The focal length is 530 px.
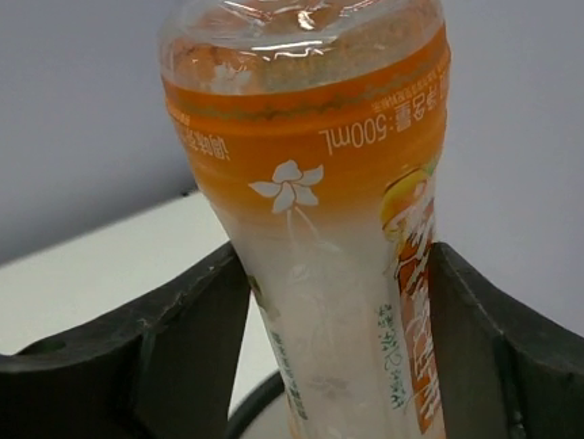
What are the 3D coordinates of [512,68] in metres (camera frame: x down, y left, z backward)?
(-0.083, -0.121, -0.275)

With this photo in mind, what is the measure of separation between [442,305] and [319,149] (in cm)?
4.8

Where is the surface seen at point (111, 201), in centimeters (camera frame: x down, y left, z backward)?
(-2.7, 25.2, -78.7)

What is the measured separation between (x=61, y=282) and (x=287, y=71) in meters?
0.646

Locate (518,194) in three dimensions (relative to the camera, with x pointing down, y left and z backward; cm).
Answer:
(-1.5, -13.7, -30.7)

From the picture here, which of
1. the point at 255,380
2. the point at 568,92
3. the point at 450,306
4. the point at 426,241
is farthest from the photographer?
the point at 255,380

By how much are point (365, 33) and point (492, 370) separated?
6.6 centimetres

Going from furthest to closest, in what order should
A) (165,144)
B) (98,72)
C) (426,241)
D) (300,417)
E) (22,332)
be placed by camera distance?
(165,144) > (98,72) > (22,332) > (300,417) > (426,241)

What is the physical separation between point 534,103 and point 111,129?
1.926 ft

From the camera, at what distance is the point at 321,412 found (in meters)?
0.155

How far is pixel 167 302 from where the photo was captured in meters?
0.103

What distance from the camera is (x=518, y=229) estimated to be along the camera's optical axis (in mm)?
317

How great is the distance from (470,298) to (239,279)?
6.2 cm

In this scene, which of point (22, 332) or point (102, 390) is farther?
point (22, 332)

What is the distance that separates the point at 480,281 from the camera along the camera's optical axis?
10.8 cm

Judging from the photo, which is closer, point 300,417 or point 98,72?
point 300,417

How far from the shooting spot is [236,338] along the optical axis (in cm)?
13.7

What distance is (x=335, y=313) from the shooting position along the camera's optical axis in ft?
0.424

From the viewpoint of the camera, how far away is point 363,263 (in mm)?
120

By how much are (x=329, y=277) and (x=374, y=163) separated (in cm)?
3.1

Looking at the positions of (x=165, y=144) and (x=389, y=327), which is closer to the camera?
(x=389, y=327)

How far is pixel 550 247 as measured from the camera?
0.301 metres

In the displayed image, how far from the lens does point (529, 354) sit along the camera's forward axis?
0.069 meters
